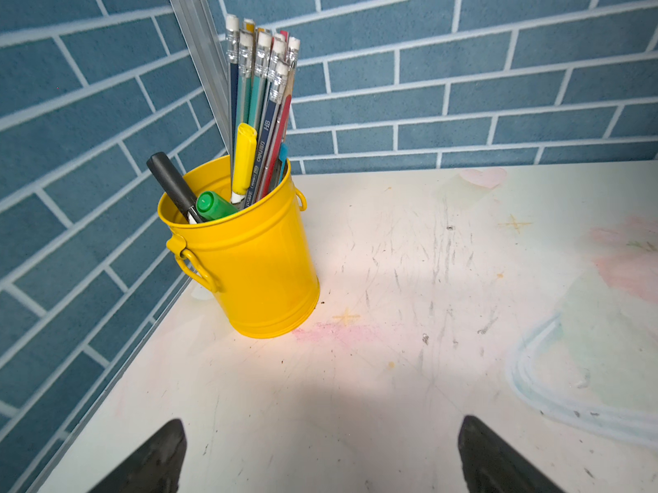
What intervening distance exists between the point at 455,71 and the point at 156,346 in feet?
1.43

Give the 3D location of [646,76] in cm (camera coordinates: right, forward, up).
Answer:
(33.3, 31.3, 16.7)

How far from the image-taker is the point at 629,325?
200 millimetres

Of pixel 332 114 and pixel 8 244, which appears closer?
pixel 8 244

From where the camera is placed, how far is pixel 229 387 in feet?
0.68

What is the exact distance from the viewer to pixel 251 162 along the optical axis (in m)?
0.19

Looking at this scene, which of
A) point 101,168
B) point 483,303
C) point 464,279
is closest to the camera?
point 483,303

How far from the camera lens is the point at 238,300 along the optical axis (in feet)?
0.68

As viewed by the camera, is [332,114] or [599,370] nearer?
[599,370]

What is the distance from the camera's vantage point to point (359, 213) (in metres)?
0.34

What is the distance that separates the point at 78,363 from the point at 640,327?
18.55 inches

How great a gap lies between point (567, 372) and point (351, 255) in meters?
0.19

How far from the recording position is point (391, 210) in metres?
0.34

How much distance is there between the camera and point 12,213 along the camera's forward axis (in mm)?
214

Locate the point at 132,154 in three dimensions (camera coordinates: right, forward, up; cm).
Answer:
(-22.2, 31.2, 9.6)

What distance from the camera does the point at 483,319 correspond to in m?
0.22

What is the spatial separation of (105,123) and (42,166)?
0.248 feet

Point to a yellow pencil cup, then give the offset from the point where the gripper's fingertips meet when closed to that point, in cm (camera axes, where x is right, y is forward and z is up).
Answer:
(243,256), offset (-5.6, 9.2, 4.9)
